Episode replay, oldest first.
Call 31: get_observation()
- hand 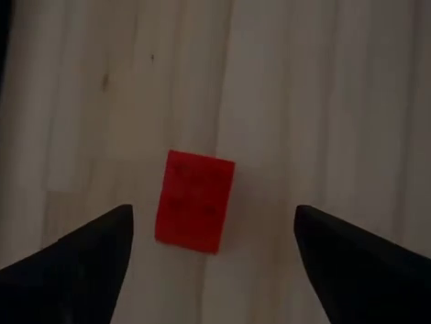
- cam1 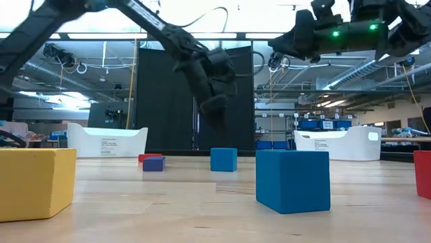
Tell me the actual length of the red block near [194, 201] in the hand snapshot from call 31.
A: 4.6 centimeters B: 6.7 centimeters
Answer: A: 4.6 centimeters
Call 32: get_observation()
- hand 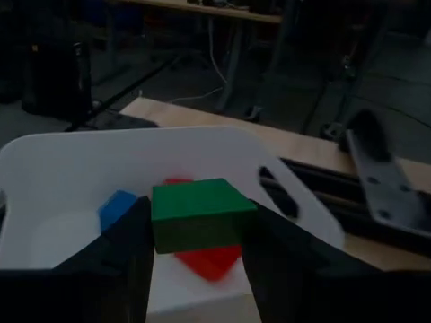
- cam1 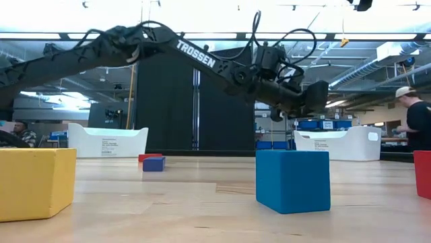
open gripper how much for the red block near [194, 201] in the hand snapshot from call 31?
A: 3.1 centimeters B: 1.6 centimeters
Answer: A: 3.1 centimeters
